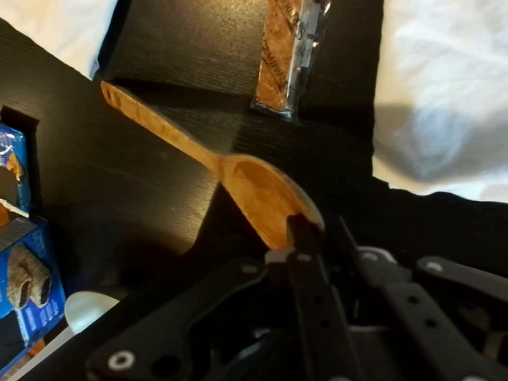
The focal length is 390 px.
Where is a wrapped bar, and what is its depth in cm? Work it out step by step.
Pixel: (279, 59)
Edge pixels: (262, 46), (312, 60)
Size in pixels = sqrt((312 - 262)**2 + (60 - 46)**2) = 52 px
Physical size ~ 4.0 cm
Depth = focal length * physical size / size in pixels = 390 * 4.0 / 52 = 30.0 cm
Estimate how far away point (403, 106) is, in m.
0.261
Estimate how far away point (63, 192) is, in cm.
49.7
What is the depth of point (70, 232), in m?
0.533
